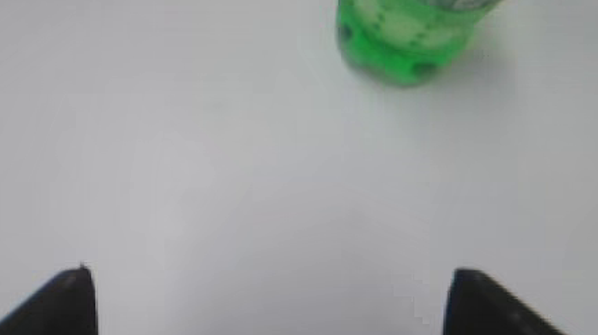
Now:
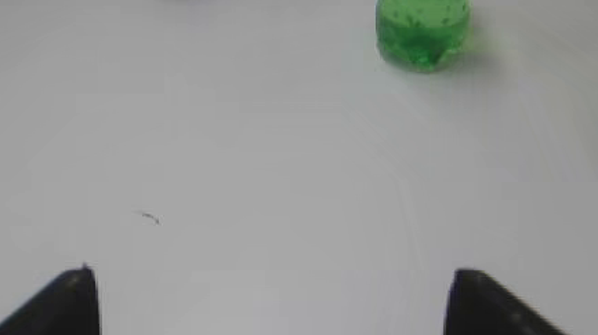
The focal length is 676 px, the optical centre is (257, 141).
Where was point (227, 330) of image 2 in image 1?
out of view
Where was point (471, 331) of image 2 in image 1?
on the gripper
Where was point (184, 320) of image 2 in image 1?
out of view
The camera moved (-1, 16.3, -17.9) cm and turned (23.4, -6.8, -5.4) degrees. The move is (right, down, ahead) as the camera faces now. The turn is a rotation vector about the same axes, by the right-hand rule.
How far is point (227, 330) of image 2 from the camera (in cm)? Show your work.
Same point in image 1: out of view, so can't triangulate
Estimated depth ≈ 36.4 cm
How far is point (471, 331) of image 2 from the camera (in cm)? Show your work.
Same point in image 1: it moves with the camera, so can't triangulate
Estimated depth ≈ 10.5 cm
